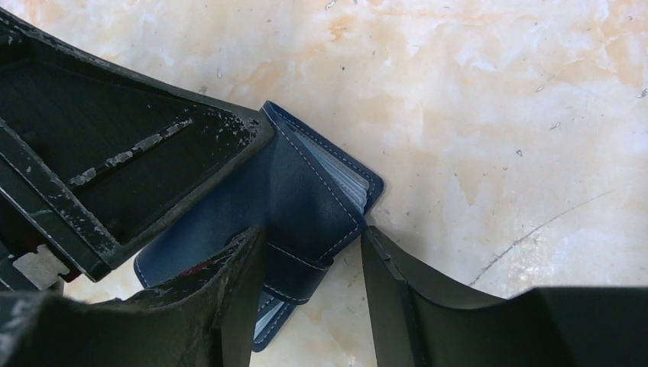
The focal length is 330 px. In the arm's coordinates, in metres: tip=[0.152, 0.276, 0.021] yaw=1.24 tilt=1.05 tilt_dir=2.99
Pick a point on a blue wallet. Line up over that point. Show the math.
Blue wallet: at (302, 190)
Where the gripper would land: (315, 231)
Gap right in the image ≈ -0.003 m
Gap up in the image ≈ 0.017 m
Image right, in the arm's axes = (cos(yaw), sin(yaw)) = (cos(1.24), sin(1.24)) = (0.325, 0.946)
Image up, in the arm's axes = (-sin(yaw), cos(yaw)) = (-0.946, 0.325)
Move = gap right × image right + gap up × image up = -0.003 × (0.325, 0.946) + 0.017 × (-0.946, 0.325) = (-0.017, 0.003) m
New position = tip + move = (0.152, 0.276) + (-0.017, 0.003) = (0.135, 0.279) m
Distance to move = √((-0.017)² + 0.003²) = 0.017 m
Lined up to begin with (within 0.02 m)? 0.017 < 0.02, so yes
